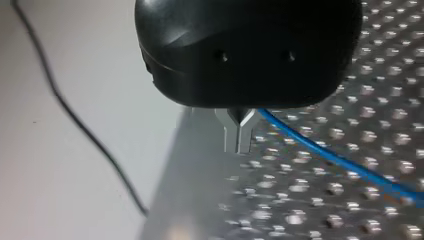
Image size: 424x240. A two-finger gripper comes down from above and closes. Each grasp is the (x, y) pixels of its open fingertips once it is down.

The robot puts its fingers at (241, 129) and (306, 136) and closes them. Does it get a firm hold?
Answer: Yes

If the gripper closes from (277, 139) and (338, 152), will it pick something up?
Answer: No

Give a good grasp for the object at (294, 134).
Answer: [[242, 141], [376, 146]]

